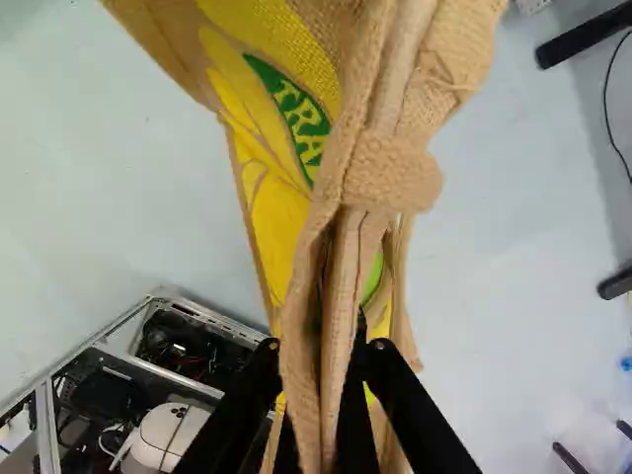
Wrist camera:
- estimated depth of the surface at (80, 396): 0.38 m
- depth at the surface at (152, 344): 0.64 m
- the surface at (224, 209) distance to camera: 0.71 m
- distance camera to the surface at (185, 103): 0.63 m
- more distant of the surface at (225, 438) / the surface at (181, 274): the surface at (181, 274)
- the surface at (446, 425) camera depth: 0.09 m
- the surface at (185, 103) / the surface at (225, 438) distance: 0.79 m
